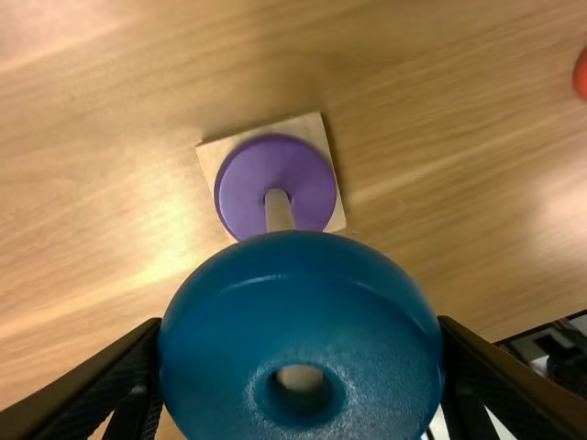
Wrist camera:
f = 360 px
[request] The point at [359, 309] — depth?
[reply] 7 centimeters
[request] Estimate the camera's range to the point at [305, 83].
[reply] 24 centimeters
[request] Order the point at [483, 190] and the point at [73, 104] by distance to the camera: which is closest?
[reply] the point at [73, 104]
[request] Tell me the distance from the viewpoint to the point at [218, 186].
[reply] 22 centimeters
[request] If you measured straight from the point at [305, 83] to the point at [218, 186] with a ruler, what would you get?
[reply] 9 centimeters
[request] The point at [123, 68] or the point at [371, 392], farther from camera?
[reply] the point at [123, 68]
